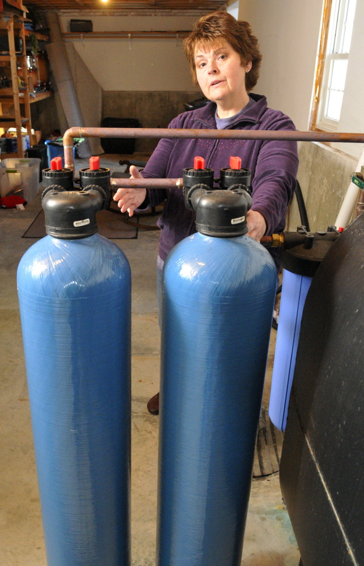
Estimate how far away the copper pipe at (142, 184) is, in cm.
111.4
